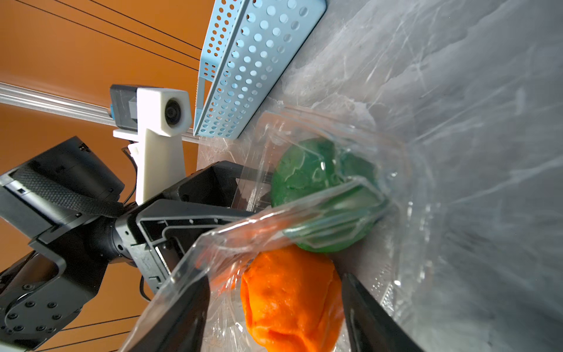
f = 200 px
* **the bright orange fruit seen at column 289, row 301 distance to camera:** 4 in.
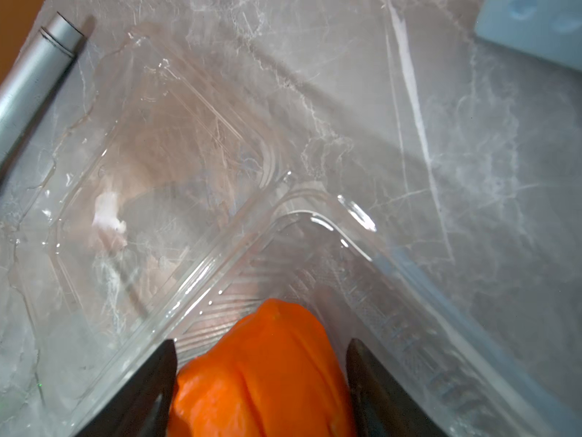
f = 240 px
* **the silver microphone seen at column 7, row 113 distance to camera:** 10 in.
